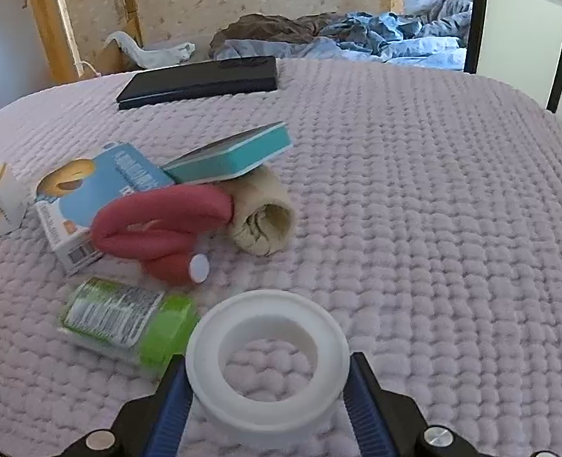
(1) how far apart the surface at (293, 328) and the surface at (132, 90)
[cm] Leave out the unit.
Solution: 31.7
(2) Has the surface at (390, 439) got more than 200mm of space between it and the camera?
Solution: No.
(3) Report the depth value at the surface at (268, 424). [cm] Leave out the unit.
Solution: 9.2
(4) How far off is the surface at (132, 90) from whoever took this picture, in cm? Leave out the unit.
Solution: 34.2
